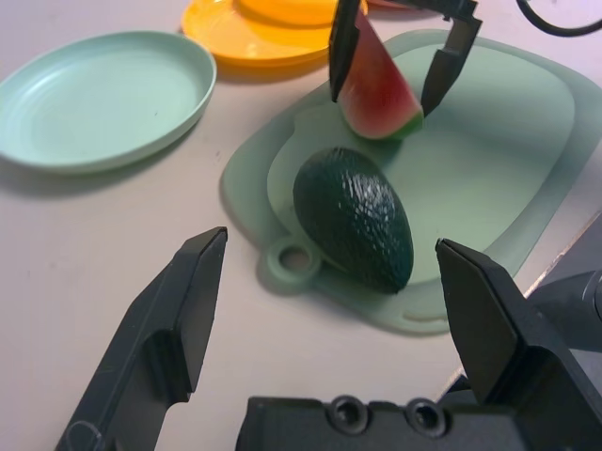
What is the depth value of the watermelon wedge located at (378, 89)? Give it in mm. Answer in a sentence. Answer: The distance between the lens and the watermelon wedge located at (378, 89) is 246 mm.
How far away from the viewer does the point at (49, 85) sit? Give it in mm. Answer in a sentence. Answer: The distance between the lens and the point at (49, 85) is 345 mm.
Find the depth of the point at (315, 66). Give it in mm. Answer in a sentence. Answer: The z-distance from the camera to the point at (315, 66) is 363 mm.
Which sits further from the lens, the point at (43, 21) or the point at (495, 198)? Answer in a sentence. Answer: As for the point at (495, 198) and the point at (43, 21), the farther away is the point at (43, 21).
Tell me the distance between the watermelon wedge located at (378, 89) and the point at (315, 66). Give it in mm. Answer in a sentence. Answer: The distance separating the watermelon wedge located at (378, 89) and the point at (315, 66) is roughly 140 mm.
